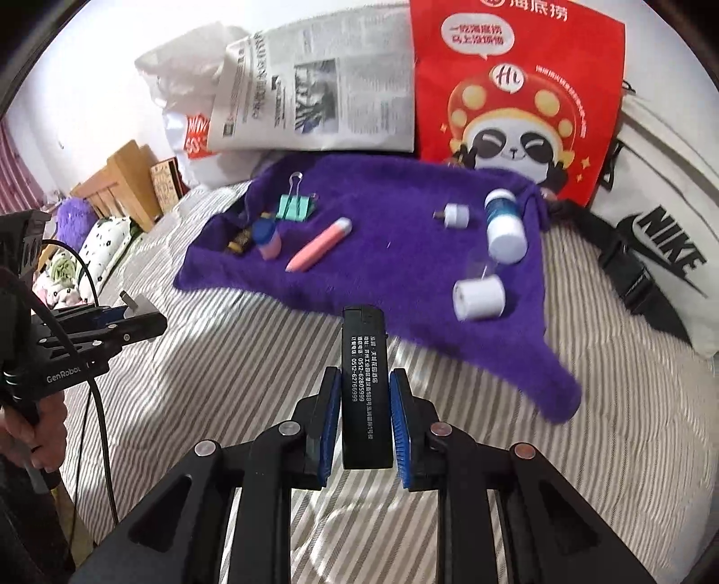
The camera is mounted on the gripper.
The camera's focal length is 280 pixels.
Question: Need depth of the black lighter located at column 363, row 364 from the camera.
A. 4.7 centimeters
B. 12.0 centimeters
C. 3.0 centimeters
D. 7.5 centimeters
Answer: B.

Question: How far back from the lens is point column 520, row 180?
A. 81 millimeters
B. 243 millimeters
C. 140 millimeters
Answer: B.

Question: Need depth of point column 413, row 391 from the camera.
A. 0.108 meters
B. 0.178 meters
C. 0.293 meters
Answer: B.

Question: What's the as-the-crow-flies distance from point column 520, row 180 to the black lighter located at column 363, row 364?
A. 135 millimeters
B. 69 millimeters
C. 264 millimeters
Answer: C.

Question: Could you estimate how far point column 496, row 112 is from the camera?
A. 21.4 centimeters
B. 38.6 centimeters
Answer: A.

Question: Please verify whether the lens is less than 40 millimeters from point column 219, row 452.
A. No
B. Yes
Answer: A.

